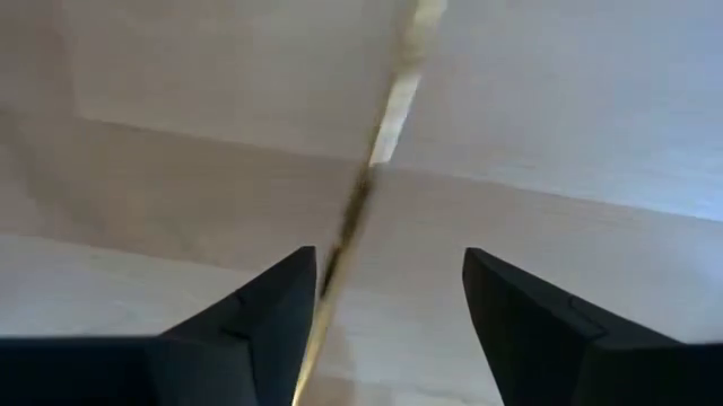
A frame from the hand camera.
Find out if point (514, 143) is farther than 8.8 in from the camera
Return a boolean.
False

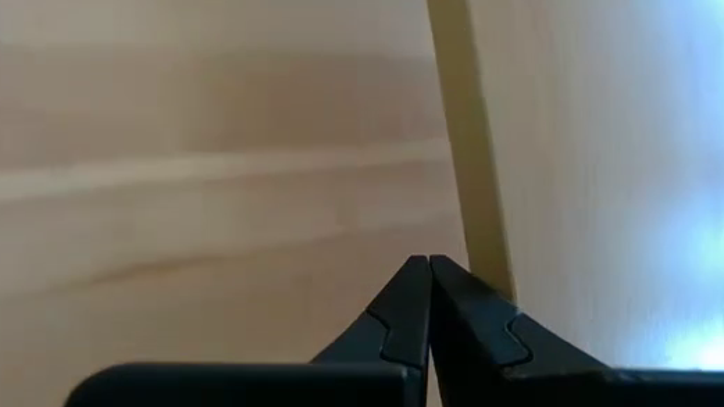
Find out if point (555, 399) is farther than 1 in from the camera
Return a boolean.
True

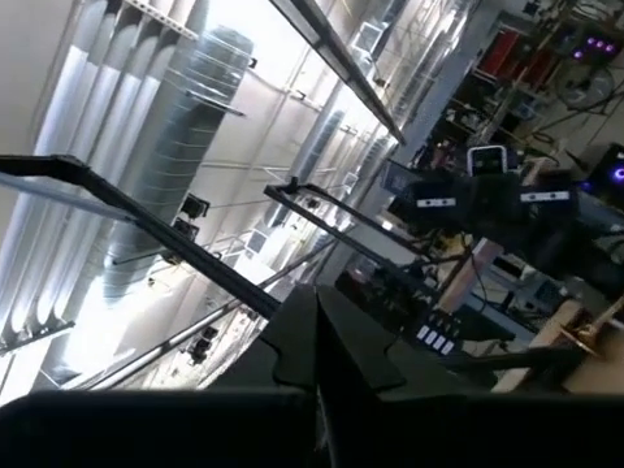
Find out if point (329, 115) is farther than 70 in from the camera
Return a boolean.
True

